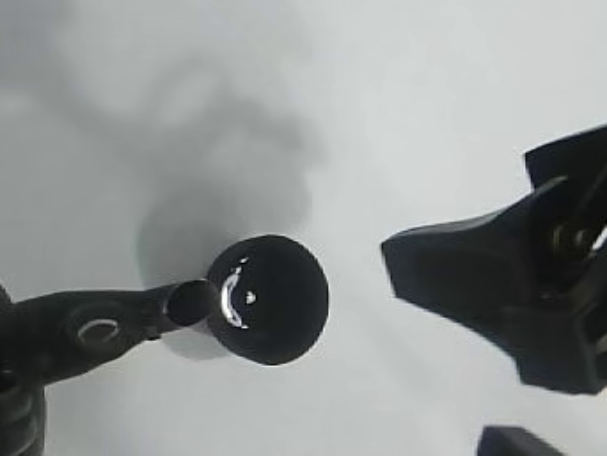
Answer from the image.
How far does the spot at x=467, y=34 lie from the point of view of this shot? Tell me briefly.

Close to 44.7cm.

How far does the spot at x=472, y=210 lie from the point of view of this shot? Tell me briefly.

Close to 43.8cm.

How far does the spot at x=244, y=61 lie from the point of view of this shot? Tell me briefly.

Close to 38.6cm.

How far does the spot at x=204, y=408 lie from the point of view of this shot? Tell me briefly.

Close to 36.1cm.

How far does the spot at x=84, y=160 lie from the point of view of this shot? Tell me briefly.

Close to 34.4cm.

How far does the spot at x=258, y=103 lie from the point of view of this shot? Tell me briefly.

Close to 38.7cm.

